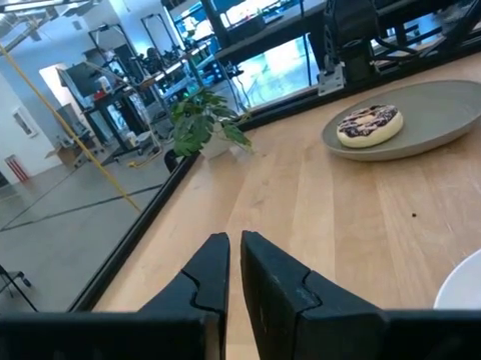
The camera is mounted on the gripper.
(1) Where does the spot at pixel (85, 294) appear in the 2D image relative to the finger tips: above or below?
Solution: Below
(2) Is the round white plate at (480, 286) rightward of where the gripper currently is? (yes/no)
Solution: Yes
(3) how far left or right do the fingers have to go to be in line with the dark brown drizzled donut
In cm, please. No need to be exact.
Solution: 20 cm right
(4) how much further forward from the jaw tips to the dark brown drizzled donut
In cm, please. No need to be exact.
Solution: 35 cm
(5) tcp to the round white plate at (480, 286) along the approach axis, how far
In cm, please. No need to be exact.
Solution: 8 cm
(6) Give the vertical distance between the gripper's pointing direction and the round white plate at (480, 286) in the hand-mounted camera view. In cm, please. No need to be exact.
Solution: 8 cm down
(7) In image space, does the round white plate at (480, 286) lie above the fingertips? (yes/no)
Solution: No
